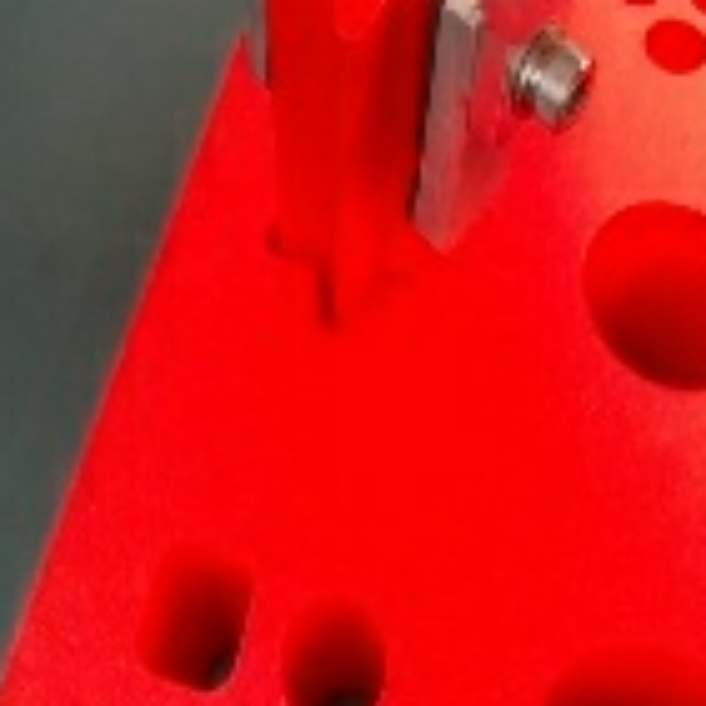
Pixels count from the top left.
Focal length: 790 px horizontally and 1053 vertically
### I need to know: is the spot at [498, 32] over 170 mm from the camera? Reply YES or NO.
NO

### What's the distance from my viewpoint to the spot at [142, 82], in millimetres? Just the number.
266

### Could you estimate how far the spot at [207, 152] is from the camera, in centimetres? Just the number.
18

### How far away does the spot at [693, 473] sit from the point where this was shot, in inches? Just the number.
6

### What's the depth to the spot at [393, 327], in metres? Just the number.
0.16

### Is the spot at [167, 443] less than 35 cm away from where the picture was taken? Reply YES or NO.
YES

